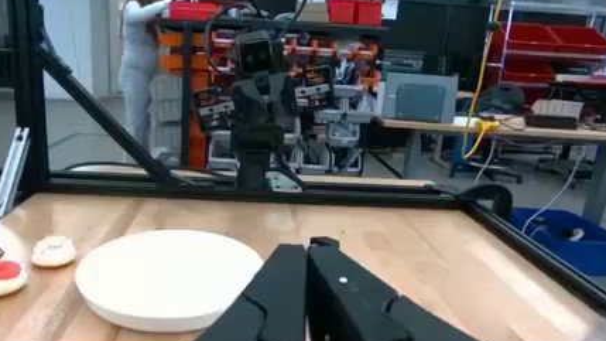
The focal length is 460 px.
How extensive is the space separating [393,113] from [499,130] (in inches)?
20.77

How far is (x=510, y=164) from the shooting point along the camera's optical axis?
12.868 feet

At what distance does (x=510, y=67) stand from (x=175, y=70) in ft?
8.692

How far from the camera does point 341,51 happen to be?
2.193 metres

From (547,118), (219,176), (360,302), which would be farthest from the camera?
(547,118)

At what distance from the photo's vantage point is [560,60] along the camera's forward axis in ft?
12.283

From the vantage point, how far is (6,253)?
1.644ft

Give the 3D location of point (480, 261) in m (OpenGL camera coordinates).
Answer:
(0.229, -0.117, -0.615)

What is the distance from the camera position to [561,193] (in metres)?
3.458

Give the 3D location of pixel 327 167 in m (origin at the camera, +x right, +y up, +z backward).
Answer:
(0.110, 0.013, -2.244)

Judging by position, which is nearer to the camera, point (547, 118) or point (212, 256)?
point (212, 256)

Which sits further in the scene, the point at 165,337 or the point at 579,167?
the point at 579,167

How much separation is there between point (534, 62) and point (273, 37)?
3670 millimetres

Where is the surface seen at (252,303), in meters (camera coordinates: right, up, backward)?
(-0.008, -0.020, -0.070)

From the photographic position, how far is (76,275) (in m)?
0.434

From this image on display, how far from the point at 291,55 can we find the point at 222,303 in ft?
6.102

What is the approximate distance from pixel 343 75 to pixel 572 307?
71.51 inches

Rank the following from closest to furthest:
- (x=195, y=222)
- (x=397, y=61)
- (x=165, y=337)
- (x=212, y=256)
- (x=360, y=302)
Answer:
1. (x=360, y=302)
2. (x=165, y=337)
3. (x=212, y=256)
4. (x=195, y=222)
5. (x=397, y=61)

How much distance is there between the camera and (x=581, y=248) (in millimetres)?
2535

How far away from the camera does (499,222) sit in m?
0.727

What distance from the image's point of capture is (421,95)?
2.269 meters

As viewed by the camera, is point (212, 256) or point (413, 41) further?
point (413, 41)

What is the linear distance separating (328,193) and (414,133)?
5.995 ft
